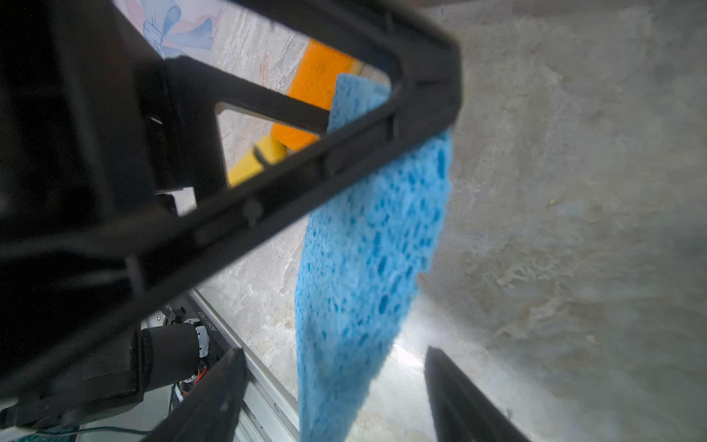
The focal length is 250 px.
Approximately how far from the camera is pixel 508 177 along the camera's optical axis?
0.161 m

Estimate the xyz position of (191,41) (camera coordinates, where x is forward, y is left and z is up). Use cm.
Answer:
(48.3, 27.9, 32.9)

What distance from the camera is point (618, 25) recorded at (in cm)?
14.2

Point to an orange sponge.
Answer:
(317, 84)

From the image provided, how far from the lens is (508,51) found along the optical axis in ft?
0.565

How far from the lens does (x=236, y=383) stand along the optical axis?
8.0 centimetres

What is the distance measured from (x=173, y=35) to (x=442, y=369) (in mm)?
627

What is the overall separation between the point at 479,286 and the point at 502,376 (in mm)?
49

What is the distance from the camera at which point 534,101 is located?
15.9 centimetres

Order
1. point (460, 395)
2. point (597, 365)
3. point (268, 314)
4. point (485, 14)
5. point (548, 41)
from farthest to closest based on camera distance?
point (268, 314) > point (485, 14) > point (548, 41) > point (597, 365) > point (460, 395)

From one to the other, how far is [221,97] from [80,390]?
26.7 centimetres

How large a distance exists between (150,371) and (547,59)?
42.6 centimetres

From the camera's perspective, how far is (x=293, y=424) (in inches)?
8.89

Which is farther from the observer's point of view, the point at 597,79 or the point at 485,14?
the point at 485,14

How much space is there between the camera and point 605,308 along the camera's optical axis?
128mm

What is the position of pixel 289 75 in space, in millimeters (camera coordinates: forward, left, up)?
(313, 57, 172)

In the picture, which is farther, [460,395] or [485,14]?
[485,14]

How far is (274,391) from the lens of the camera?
0.805 ft
